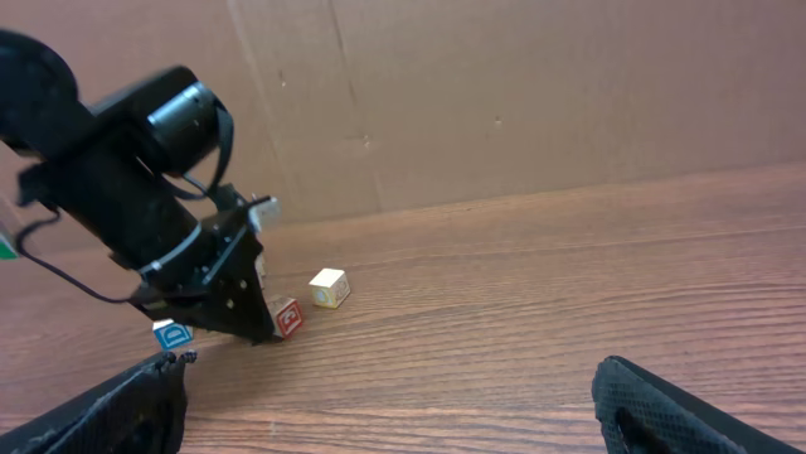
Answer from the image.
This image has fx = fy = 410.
fingertips to the blue-lettered cube located at (174, 334): 42.3 centimeters
